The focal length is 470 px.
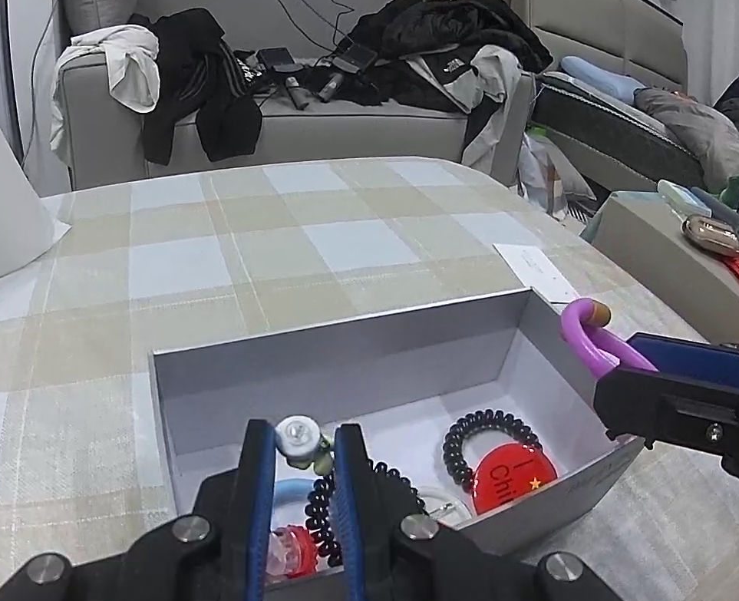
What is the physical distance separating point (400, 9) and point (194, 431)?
1622mm

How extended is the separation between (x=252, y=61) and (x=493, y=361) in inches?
49.82

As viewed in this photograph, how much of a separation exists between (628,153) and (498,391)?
5.868 feet

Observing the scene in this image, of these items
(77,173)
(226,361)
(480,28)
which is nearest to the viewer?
(226,361)

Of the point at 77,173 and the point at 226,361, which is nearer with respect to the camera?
the point at 226,361

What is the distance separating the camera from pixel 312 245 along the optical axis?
1.210 ft

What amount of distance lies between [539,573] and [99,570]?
75 mm

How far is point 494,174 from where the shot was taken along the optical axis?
1446 millimetres

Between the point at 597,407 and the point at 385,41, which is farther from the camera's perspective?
the point at 385,41

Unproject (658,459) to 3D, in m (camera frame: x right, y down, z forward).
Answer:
(0.173, 0.088, 0.228)

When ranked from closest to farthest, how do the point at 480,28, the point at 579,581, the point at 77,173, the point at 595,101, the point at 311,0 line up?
the point at 579,581, the point at 77,173, the point at 480,28, the point at 311,0, the point at 595,101

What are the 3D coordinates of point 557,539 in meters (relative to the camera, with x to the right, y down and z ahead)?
(0.089, 0.105, 0.184)

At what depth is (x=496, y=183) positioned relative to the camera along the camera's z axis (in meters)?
0.556

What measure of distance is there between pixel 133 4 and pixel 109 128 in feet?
1.844

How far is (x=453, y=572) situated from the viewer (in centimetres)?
6.6

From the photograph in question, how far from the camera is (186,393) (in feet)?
0.566

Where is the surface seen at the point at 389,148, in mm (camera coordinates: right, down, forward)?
(62, -412, 1242)

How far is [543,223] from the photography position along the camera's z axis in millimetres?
474

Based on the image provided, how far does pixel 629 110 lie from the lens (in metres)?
1.613

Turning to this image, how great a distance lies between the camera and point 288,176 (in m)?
0.486

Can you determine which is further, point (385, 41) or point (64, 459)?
point (385, 41)

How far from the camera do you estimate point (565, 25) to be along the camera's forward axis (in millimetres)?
1940

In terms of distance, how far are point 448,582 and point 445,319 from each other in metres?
0.156
